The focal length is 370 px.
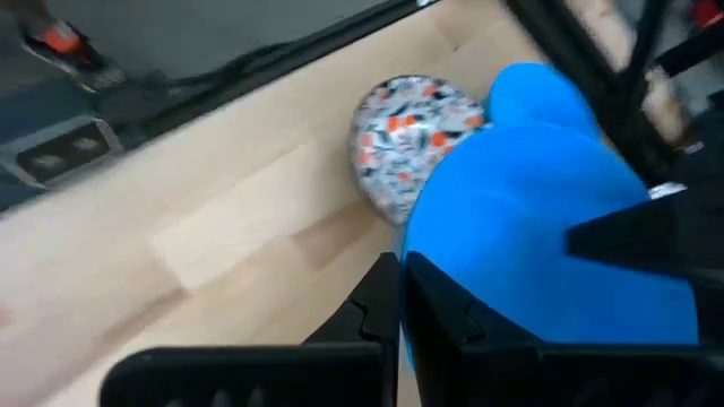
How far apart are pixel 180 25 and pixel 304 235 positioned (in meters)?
0.18

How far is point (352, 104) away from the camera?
30.4 cm

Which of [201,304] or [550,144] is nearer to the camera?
[550,144]

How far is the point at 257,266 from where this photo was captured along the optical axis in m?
0.24

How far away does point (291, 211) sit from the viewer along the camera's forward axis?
0.853 feet

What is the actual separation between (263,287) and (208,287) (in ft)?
0.11

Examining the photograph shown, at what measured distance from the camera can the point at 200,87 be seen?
25.5 centimetres

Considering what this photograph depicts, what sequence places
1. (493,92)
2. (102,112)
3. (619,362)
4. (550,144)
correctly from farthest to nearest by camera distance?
(493,92) → (102,112) → (550,144) → (619,362)

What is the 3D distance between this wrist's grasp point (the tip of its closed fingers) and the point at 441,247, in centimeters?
3.8

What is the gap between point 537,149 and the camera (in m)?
0.15

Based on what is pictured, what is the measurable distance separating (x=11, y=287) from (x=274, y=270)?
136mm

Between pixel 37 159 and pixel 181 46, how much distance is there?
12.6 cm

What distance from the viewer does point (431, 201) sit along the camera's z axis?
0.445ft

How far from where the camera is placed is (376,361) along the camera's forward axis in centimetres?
3.5

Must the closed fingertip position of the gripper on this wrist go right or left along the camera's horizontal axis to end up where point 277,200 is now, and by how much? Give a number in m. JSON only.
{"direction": "left", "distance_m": 0.074}

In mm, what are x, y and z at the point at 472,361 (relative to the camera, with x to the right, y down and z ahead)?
(15, 22, 53)

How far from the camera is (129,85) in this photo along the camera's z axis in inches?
8.12

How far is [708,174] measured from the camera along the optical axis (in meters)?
0.41

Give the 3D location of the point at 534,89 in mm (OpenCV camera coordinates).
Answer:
(160, -111, 351)

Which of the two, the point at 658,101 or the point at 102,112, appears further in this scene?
the point at 658,101

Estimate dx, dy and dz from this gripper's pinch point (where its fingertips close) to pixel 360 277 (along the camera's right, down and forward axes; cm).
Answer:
(-1.6, 3.3, 15.8)

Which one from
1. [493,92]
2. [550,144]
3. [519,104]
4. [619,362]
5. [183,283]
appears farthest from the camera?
[519,104]

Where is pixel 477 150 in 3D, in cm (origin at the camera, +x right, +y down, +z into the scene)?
(4.2, -2.1, 14.1)

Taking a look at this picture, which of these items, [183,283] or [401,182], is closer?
[183,283]

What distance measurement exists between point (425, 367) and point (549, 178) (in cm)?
11.4

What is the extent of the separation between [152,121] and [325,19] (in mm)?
168

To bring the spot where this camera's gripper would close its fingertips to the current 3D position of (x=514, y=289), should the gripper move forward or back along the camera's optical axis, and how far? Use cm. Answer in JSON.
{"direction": "forward", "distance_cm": 4.8}
